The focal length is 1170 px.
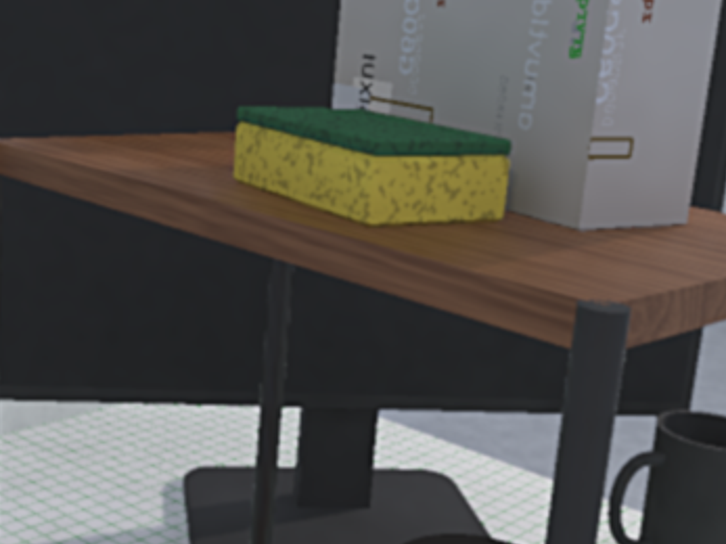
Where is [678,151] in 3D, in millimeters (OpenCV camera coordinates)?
(120, -46, 455)

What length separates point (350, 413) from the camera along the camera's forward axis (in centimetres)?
85.9

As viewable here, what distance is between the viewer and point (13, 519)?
0.822 metres

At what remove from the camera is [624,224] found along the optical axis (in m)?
0.447

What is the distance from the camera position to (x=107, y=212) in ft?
2.557

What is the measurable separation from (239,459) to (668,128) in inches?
23.85

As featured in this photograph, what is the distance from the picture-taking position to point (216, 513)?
0.844m

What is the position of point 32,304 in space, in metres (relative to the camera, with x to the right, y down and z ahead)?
(-0.225, 0.022, 0.784)

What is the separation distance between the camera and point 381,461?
99.9 centimetres

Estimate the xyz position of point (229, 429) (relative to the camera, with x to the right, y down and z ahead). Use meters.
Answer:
(-0.120, 0.141, 1.036)

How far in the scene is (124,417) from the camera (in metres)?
1.041

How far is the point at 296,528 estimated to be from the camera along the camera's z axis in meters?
0.834

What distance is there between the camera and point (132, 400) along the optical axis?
0.814 metres
